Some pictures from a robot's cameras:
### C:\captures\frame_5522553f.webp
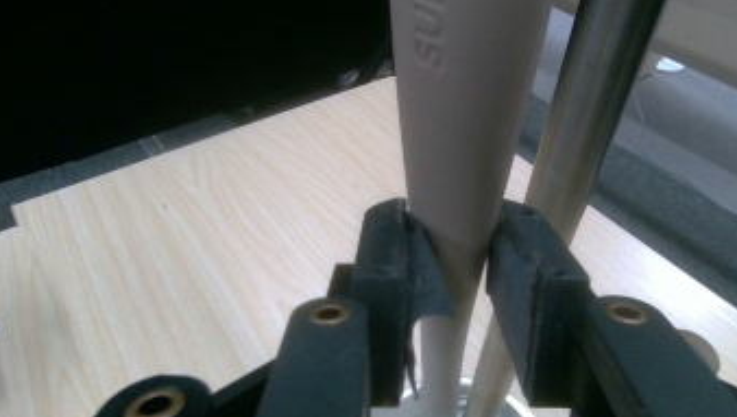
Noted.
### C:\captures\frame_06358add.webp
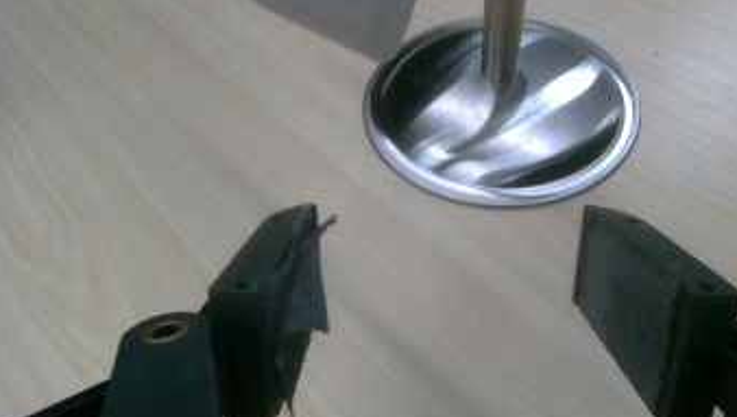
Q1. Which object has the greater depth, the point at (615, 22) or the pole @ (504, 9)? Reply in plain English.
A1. As for the point at (615, 22) and the pole @ (504, 9), the farther away is the point at (615, 22).

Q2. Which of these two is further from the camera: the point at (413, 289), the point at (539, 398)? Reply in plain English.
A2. Measured from the camera, the farther of the point at (413, 289) and the point at (539, 398) is the point at (413, 289).

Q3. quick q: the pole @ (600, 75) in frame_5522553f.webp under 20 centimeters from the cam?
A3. Yep

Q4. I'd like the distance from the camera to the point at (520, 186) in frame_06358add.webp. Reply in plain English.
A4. From where the picture was taken, the point at (520, 186) in frame_06358add.webp is about 21.7 centimeters away.

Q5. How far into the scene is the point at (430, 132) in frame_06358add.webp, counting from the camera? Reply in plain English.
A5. The distance between the camera and the point at (430, 132) in frame_06358add.webp comes out to 24.3 centimeters.

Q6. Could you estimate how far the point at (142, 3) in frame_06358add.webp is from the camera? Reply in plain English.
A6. The point at (142, 3) in frame_06358add.webp sits 35.8 centimeters from the camera.

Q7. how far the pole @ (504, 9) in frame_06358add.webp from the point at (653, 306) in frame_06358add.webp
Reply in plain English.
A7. Straight-line distance, the pole @ (504, 9) in frame_06358add.webp to the point at (653, 306) in frame_06358add.webp: 17.4 centimeters.

